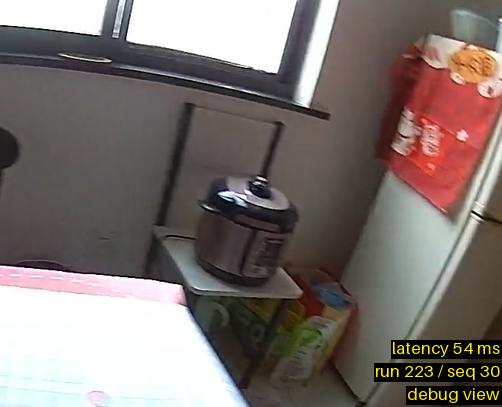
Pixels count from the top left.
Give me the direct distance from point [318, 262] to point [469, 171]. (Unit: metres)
0.80
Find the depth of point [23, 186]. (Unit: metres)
1.31
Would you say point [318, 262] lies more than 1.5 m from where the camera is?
yes
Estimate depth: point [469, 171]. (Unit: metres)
1.40
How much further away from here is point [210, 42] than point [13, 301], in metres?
1.06
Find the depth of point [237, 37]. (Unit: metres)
1.63
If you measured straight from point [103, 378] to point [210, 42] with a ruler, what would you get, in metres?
1.35
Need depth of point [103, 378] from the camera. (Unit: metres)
0.46
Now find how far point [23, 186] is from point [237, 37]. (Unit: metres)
0.90
